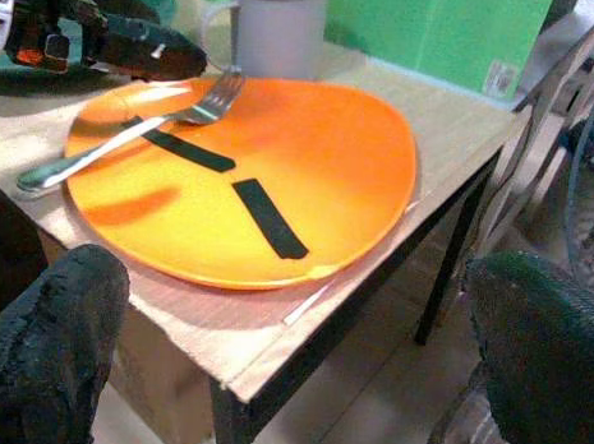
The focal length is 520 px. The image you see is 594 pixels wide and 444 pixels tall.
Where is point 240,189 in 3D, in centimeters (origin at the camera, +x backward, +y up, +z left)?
(-32.9, 2.1, 3.7)

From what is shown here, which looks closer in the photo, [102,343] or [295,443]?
[102,343]

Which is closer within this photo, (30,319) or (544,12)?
(30,319)

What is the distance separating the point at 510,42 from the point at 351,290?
27.2 centimetres

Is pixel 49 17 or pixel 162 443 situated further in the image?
pixel 162 443

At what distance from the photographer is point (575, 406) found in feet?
0.229

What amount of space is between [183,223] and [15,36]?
128 millimetres

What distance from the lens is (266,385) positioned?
9.53 inches

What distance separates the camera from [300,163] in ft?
1.159

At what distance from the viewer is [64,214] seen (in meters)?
0.302

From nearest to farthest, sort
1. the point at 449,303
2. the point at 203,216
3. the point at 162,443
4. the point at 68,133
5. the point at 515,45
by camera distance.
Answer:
1. the point at 203,216
2. the point at 68,133
3. the point at 515,45
4. the point at 162,443
5. the point at 449,303

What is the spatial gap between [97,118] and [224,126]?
0.090 metres

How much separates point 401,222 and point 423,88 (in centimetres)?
19.3

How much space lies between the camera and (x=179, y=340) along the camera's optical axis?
250 mm

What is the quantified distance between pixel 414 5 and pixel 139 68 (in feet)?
0.947

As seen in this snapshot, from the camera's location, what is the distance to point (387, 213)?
31.3 centimetres

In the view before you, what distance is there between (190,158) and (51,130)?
11.0cm

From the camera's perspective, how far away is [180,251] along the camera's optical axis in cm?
28.0

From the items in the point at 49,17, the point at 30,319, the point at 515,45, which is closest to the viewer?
the point at 30,319

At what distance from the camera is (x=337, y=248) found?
0.952 feet

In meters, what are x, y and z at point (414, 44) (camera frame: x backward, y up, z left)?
(-0.480, 0.162, -0.105)

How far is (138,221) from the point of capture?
0.296m

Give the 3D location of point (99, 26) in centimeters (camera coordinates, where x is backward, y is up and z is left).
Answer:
(-23.7, 9.2, 9.4)
